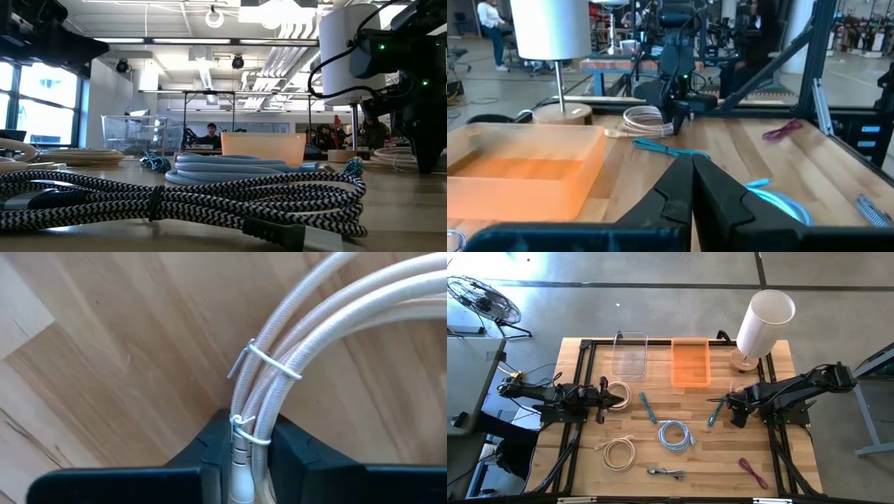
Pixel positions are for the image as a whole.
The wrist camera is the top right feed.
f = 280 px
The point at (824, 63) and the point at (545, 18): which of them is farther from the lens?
The point at (824, 63).
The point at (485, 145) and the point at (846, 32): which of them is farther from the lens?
The point at (846, 32).
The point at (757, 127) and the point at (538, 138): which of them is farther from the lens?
The point at (757, 127).
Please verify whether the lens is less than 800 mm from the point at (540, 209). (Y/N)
Y.
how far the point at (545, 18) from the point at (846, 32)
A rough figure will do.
About 5696 mm.
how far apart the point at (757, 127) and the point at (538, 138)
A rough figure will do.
About 506 mm.
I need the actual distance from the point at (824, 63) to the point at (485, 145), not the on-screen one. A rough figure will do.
About 808 mm.
